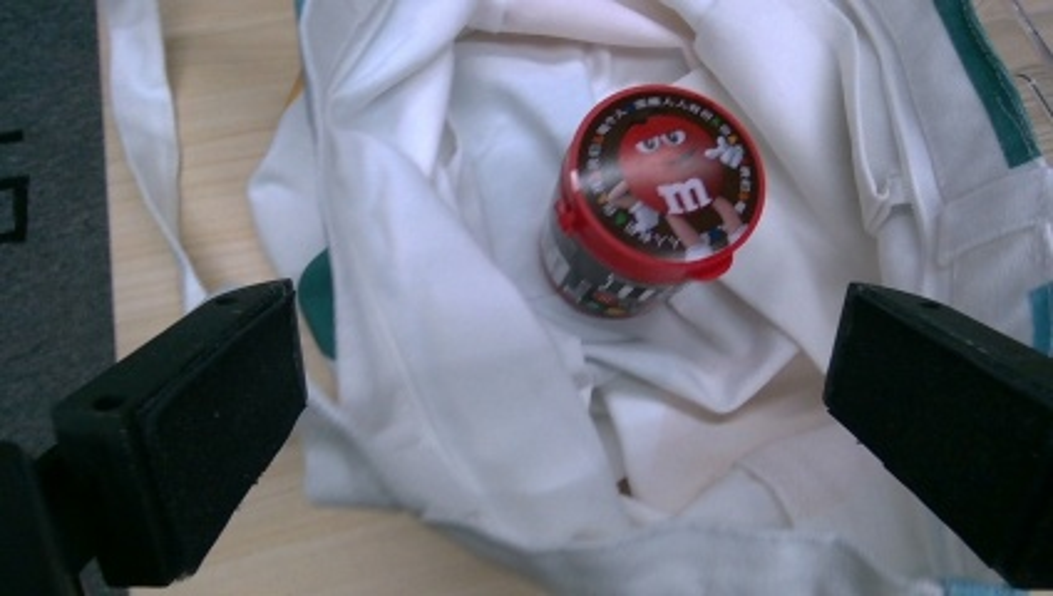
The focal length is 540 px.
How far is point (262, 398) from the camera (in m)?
0.08
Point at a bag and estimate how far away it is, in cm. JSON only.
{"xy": [512, 406], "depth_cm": 16.5}
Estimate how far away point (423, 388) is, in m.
0.16
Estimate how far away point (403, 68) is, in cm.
20.3
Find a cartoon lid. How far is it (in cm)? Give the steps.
Location: (664, 175)
Edge pixels: (574, 140), (750, 228)
Apparent span = sqrt((750 - 574)^2 + (228 - 140)^2) = 197 px
Actual span: about 6.2 cm
Depth = focal length * actual span / apparent span = 540 * 6.2 / 197 = 17.0 cm
